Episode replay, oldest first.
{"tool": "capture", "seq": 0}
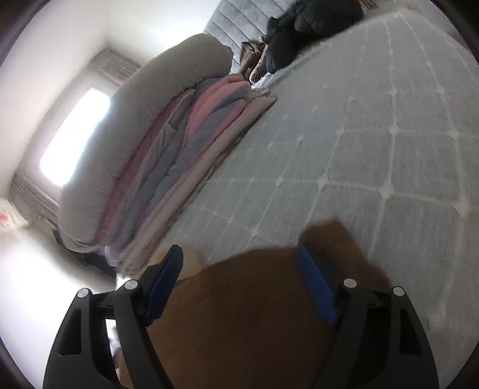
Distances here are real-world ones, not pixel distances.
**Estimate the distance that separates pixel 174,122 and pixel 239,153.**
Approximately 0.214 metres.

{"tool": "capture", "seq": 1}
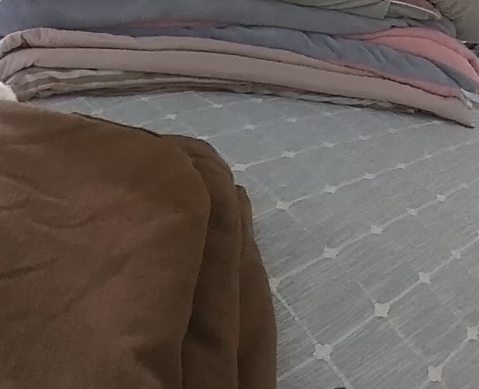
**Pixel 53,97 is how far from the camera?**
Approximately 0.580 metres.

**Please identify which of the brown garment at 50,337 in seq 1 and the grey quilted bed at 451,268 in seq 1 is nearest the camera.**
The brown garment.

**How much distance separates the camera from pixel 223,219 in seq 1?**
Approximately 0.284 metres.

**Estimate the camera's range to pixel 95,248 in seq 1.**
Approximately 0.225 metres.

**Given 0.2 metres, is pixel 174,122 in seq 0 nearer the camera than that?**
No.

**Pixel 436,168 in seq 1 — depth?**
Approximately 0.554 metres.

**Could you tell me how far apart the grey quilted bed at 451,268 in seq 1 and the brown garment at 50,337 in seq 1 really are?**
Approximately 0.377 metres.

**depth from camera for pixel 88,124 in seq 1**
Approximately 0.301 metres.

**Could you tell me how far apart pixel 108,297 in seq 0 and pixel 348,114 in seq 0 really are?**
Approximately 0.294 metres.

